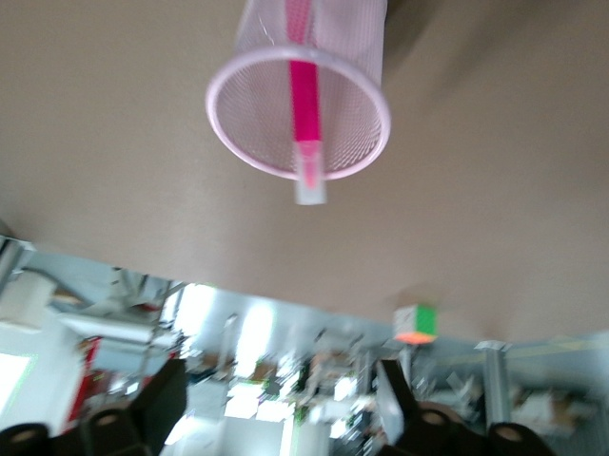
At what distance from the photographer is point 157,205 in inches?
18.90

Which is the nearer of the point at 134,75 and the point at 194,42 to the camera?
the point at 194,42

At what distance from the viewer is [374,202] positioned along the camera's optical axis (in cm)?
40.9

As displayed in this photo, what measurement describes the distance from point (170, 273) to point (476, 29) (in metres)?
0.654

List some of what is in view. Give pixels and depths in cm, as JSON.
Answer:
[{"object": "pale pink cup", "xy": [362, 142], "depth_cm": 18.0}, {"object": "pink marker", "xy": [303, 95], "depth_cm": 16.2}]

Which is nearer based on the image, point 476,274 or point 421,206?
point 421,206

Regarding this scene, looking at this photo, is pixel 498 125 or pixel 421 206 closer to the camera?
pixel 498 125

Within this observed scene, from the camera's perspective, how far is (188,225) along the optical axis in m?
0.523

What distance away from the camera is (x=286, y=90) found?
0.641 feet

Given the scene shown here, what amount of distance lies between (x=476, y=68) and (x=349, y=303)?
566 millimetres

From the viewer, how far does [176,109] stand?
31.3cm

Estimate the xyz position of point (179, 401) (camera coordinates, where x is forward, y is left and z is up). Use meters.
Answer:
(0.143, 0.050, -0.066)

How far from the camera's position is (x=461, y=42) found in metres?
0.226

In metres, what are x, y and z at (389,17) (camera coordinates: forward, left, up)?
(0.218, -0.049, 0.128)

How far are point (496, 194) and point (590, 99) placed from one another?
0.126m

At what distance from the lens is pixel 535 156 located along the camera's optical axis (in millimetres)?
309

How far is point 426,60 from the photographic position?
0.789 ft

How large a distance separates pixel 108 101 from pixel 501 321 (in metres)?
0.755
